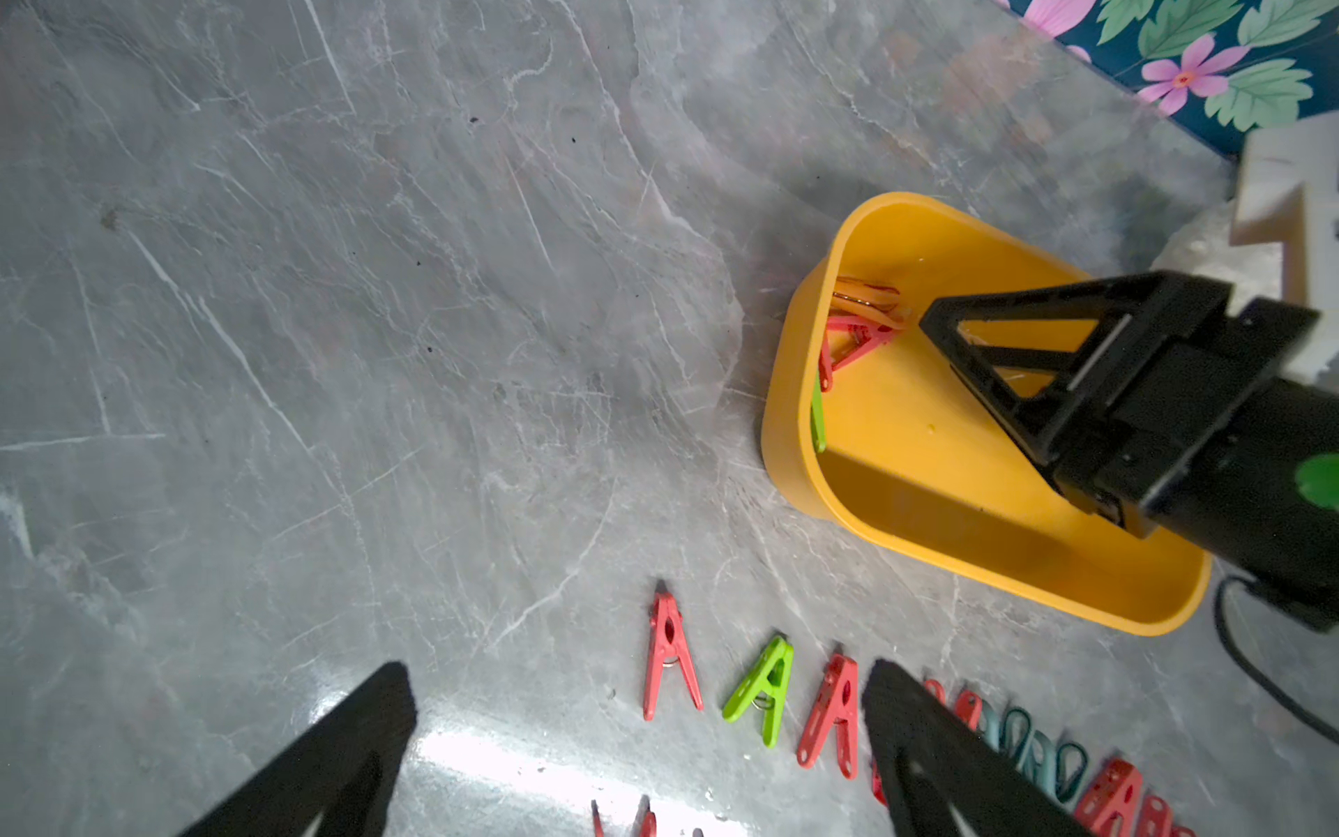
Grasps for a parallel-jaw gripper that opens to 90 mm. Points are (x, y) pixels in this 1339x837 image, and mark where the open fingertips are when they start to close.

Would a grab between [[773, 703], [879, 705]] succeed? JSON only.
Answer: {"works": false, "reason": "blocked"}

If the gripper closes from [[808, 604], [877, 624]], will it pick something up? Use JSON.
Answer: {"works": false, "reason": "misses"}

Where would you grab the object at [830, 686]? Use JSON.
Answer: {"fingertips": [[794, 702], [865, 716]]}

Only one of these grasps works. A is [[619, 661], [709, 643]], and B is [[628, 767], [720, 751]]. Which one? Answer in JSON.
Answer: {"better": "A", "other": "misses"}

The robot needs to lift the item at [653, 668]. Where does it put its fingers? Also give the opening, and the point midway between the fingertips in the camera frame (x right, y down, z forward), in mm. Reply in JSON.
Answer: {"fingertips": [[621, 658], [706, 640]], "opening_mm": 46, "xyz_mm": [9, 111, 241]}

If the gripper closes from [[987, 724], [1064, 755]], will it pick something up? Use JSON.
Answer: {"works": false, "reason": "blocked"}

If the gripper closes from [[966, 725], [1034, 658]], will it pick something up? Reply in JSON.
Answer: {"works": false, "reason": "misses"}

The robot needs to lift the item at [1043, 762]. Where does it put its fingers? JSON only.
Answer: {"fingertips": [[1006, 764], [1042, 712]]}

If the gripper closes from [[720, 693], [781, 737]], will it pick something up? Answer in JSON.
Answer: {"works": true}

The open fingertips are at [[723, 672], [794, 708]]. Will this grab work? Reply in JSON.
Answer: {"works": true}

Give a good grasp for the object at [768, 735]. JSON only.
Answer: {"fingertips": [[731, 658], [799, 707]]}

